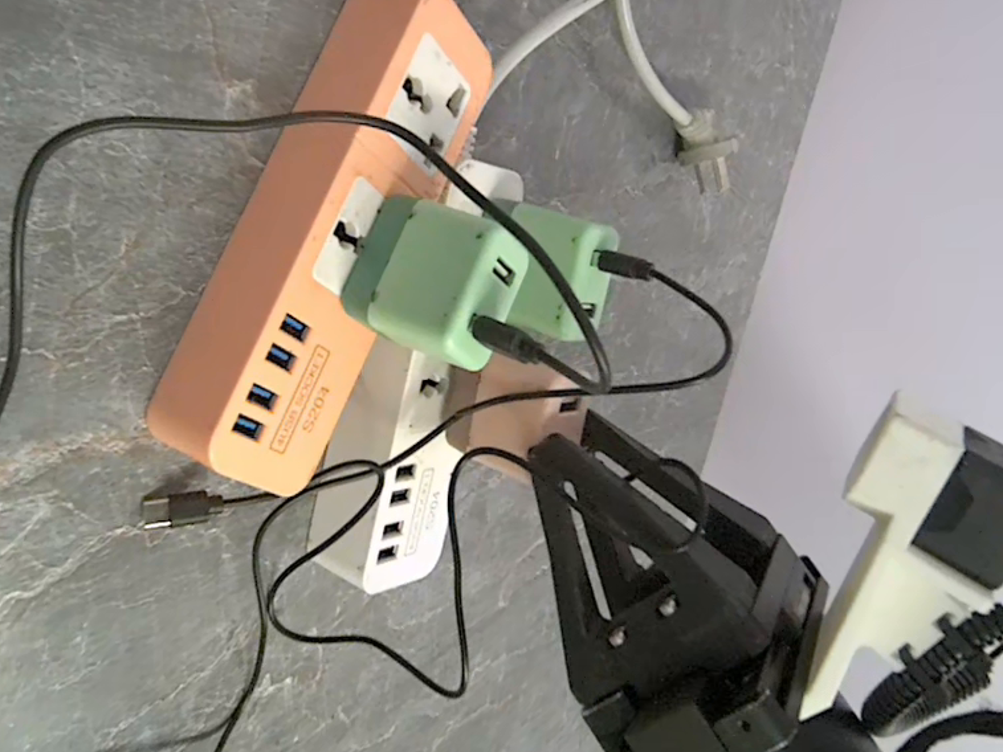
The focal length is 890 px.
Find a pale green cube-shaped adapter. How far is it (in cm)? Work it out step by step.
Location: (441, 264)
Edge pixels: (361, 244), (509, 309)
Size in pixels = √((509 − 361)² + (309 − 244)²) = 162 px
Actual size ≈ 5.1 cm
Distance from the camera = focal length × actual size / size in pixels = 890 × 5.1 / 162 = 28.0 cm
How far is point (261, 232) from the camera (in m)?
0.275
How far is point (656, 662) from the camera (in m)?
0.259
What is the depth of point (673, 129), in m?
0.523
